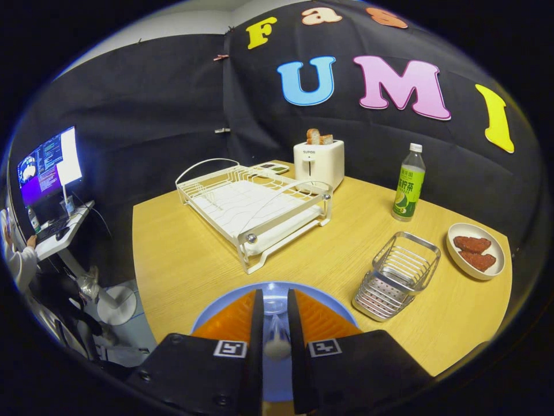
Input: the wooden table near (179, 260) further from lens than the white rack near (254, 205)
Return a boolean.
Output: False
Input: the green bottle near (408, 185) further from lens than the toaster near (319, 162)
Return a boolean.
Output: False
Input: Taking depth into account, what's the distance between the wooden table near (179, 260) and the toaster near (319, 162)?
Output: Looks like 44.8 centimetres.
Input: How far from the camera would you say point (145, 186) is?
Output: It's 82.9 centimetres away.
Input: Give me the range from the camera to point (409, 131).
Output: It's roughly 48.9 centimetres from the lens.
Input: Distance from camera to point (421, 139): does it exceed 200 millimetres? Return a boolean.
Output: True
